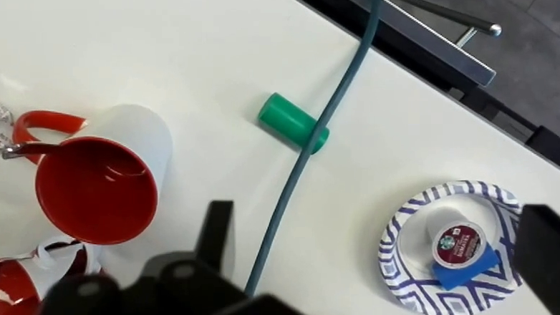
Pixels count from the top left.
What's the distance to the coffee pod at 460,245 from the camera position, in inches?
19.4
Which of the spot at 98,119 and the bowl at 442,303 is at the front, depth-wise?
spot at 98,119
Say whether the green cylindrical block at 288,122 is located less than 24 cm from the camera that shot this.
No
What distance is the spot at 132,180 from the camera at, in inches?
18.7
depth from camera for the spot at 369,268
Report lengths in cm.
55.2
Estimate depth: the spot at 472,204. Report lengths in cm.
51.3
